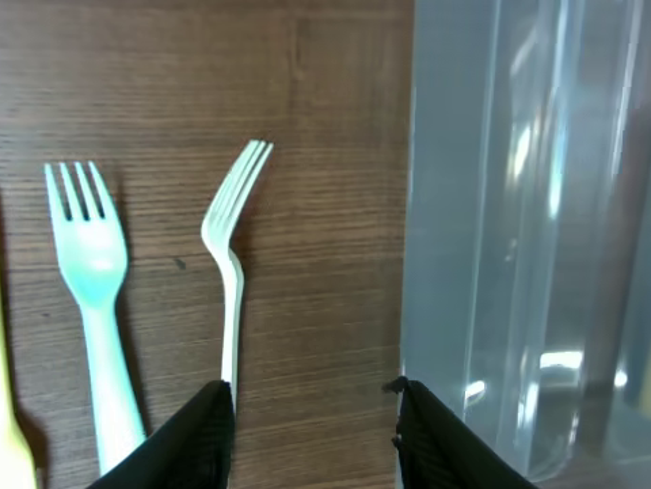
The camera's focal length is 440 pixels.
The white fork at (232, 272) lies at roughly nineteen centimetres from the camera.
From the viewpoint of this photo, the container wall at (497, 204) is twenty-two centimetres away.
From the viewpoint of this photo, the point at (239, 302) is twenty centimetres away.
